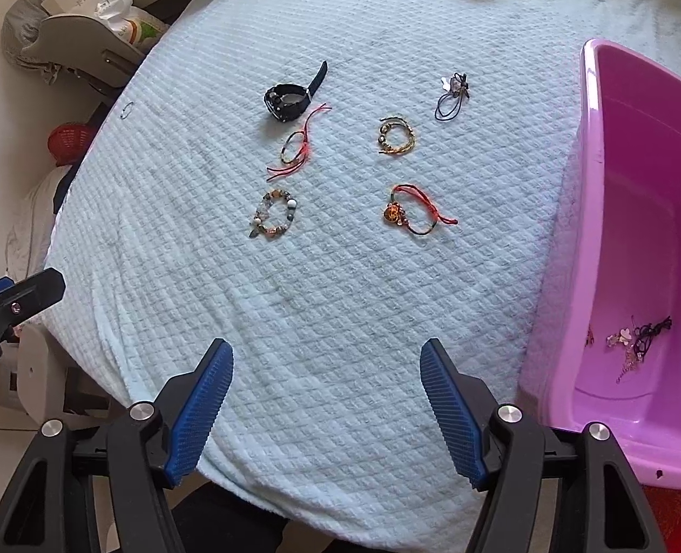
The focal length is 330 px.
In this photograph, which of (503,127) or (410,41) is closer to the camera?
(503,127)

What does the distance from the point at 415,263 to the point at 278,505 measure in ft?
1.121

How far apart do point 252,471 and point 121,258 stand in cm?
41.9

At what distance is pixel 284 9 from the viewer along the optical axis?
1.857 ft

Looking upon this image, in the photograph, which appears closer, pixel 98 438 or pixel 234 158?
pixel 98 438

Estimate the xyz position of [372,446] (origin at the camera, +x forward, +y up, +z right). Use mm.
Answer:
(327, -185, 37)

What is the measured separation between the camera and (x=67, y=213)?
0.611 metres

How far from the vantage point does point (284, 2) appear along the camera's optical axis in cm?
57.6

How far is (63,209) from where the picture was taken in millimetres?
622

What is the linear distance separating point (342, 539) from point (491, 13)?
852 millimetres

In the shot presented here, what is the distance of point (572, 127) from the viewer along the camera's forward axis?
0.346 meters

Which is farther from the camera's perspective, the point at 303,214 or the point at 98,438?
the point at 303,214

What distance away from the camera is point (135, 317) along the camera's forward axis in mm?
460

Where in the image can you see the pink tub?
[671, 246]

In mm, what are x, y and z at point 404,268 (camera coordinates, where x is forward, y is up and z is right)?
(365, 9, 71)

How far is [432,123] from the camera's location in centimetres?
40.0

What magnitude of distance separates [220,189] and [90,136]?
3.492 ft

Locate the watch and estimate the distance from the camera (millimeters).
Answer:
(290, 101), 460 millimeters

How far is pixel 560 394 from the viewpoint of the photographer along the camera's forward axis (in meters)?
0.141
